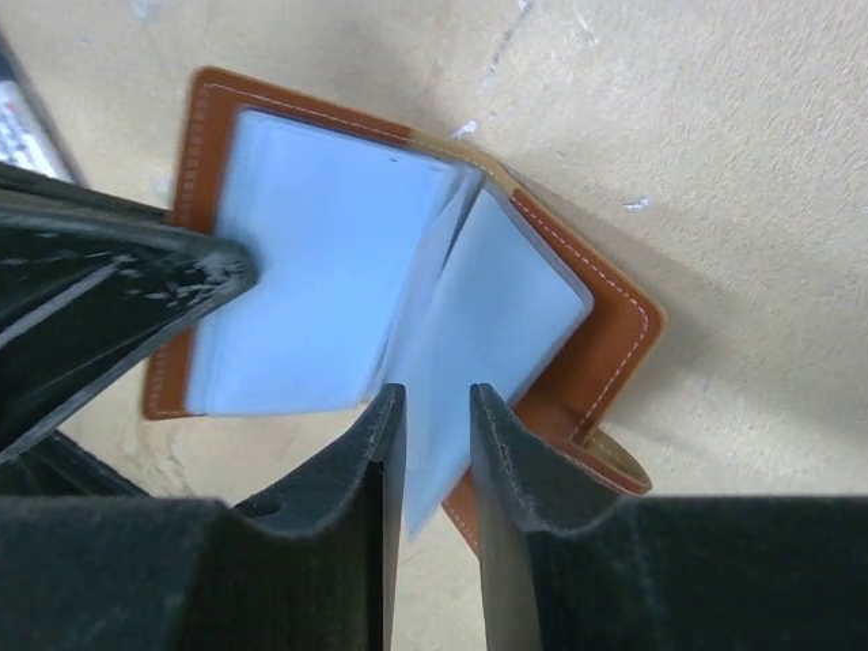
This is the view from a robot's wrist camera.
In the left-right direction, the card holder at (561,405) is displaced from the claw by 3.3 centimeters right.
